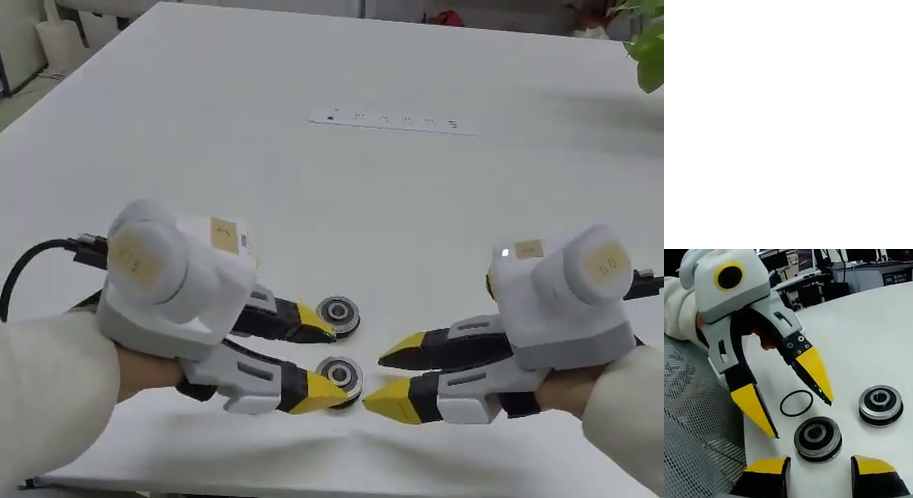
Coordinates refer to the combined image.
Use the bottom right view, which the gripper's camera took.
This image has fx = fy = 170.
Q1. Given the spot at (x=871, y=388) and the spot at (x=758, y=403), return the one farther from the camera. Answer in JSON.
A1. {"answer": "spot at (x=871, y=388)"}

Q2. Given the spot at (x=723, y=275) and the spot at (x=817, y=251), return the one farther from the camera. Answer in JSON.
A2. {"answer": "spot at (x=817, y=251)"}

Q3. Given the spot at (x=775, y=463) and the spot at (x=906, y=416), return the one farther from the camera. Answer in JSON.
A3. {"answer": "spot at (x=906, y=416)"}

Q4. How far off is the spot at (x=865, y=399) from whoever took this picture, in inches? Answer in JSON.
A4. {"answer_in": 6.0}

